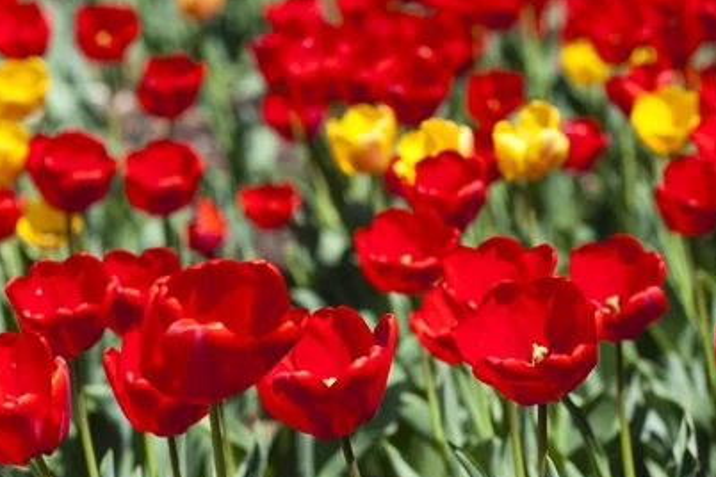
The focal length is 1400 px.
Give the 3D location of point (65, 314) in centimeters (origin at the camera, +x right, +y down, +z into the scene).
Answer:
(-38, 10, 179)

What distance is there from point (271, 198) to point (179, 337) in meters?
1.42

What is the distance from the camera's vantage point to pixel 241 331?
155 cm

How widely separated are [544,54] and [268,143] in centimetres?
112

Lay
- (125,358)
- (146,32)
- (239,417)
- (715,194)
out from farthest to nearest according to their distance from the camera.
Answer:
(146,32), (239,417), (715,194), (125,358)

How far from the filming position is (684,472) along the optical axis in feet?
7.23

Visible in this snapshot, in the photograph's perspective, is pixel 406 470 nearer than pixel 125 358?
No

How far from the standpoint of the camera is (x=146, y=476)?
2295 millimetres

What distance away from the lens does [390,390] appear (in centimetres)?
243

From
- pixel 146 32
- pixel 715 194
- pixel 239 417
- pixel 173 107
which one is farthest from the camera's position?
pixel 146 32

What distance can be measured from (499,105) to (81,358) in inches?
39.5

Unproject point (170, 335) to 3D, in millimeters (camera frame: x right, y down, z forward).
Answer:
(-198, 103, 1474)

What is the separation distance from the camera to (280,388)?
158 cm

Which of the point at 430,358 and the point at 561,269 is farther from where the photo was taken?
the point at 561,269

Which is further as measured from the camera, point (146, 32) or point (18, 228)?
point (146, 32)

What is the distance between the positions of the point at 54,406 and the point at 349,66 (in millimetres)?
1483

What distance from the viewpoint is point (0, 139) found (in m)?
2.70

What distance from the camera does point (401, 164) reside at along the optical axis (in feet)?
8.14

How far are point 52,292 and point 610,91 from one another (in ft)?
4.94

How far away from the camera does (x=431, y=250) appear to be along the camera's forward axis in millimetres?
2047

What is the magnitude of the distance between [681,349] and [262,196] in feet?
2.89

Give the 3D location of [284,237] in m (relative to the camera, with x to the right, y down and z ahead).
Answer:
(-0.22, 0.00, 4.13)

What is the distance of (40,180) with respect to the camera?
7.90ft
